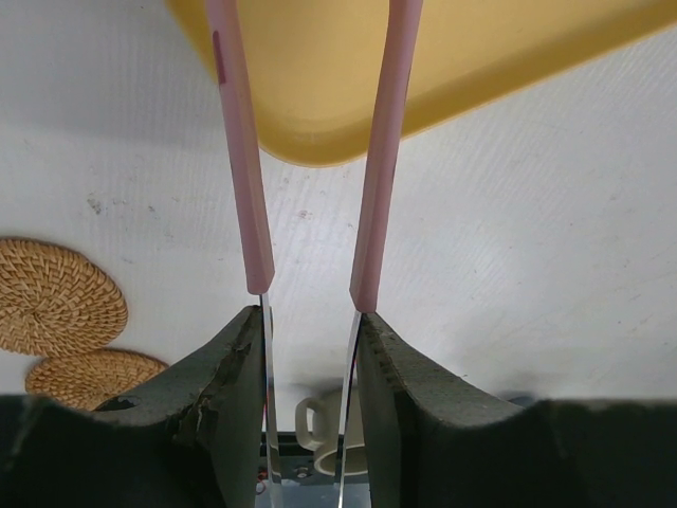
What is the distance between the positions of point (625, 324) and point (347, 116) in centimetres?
30.1

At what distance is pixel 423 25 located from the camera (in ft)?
0.554

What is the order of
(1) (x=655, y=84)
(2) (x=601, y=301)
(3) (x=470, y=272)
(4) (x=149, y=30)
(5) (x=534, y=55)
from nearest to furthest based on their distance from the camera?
(4) (x=149, y=30) < (5) (x=534, y=55) < (1) (x=655, y=84) < (3) (x=470, y=272) < (2) (x=601, y=301)

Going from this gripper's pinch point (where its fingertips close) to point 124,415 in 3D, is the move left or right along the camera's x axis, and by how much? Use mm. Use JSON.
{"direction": "left", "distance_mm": 18}

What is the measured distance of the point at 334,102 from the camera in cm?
18.5

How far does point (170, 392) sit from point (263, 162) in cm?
14.4

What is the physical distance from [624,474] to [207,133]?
0.186 metres

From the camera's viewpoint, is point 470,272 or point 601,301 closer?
point 470,272

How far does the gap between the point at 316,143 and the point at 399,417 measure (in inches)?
5.80

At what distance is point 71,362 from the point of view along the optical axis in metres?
0.287

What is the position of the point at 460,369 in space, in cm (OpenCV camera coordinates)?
(10.0, 9.5, 38.1)

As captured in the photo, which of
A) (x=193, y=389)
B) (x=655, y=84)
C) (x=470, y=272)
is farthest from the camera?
(x=470, y=272)

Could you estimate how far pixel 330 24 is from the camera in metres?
0.163

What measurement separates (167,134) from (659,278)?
1.075 ft

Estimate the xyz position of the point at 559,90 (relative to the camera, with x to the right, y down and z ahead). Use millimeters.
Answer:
(94, -70, 201)

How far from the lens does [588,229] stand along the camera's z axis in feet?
0.893

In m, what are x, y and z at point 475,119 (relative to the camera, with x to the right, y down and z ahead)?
(0.060, -0.059, 0.205)

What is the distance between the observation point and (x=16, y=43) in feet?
0.501

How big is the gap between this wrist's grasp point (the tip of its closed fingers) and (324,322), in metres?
0.156

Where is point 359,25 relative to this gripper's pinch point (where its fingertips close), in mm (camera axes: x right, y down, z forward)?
(16, -102, 16)

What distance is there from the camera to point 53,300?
0.241 m

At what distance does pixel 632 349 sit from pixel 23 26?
0.464m

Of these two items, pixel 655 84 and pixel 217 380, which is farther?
pixel 655 84

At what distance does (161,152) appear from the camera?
193 millimetres

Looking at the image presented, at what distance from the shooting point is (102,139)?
184mm

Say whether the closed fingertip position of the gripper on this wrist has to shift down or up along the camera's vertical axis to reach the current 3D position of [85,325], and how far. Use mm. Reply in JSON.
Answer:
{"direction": "down", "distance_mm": 22}
